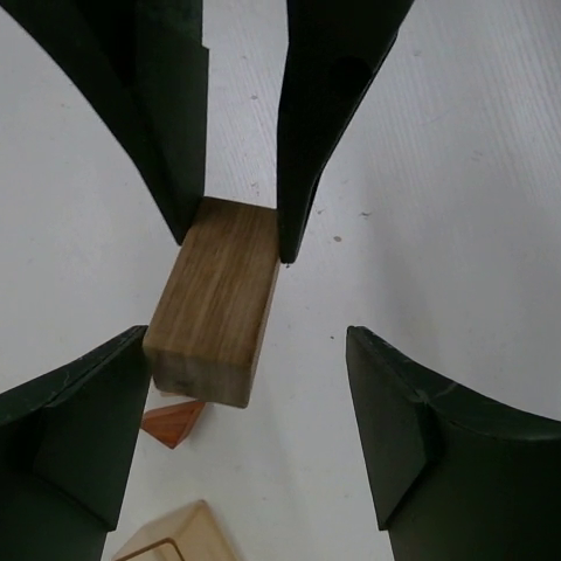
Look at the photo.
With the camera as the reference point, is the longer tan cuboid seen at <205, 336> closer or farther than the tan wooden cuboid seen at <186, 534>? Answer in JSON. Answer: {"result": "closer"}
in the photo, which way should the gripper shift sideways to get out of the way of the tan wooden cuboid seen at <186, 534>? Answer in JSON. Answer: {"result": "right"}
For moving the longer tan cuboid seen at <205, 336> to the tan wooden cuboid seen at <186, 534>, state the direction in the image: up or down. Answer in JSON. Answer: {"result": "down"}
